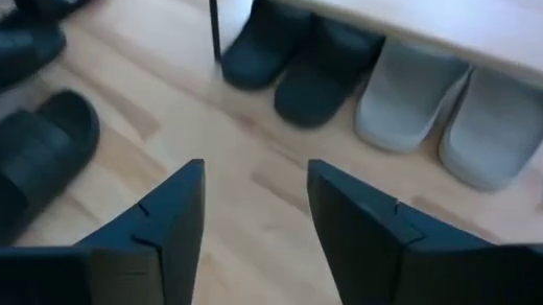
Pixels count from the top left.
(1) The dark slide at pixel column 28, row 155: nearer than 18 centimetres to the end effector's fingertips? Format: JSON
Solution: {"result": false}
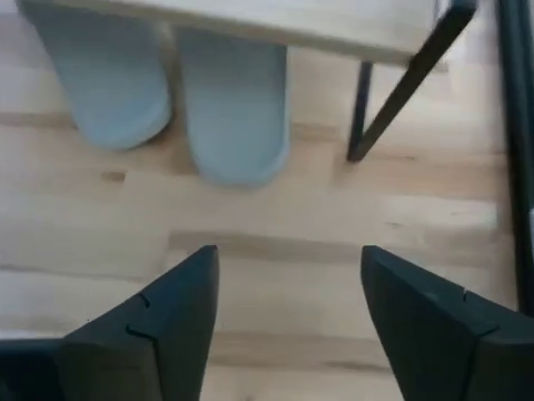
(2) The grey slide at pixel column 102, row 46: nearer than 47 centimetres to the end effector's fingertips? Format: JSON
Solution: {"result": true}
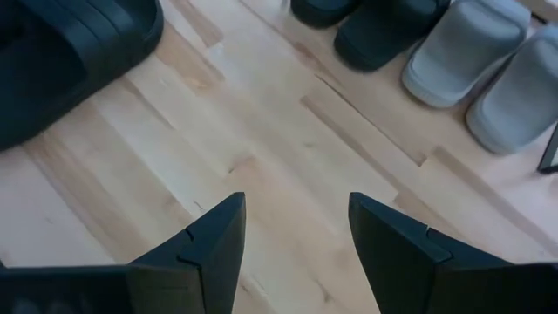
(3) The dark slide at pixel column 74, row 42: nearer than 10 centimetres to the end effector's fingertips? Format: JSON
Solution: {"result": false}
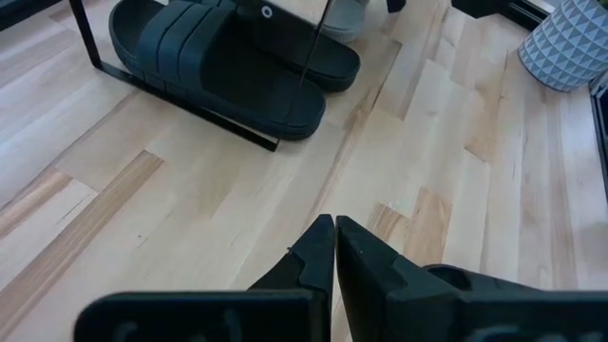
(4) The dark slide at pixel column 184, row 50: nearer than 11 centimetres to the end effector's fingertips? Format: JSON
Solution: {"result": false}
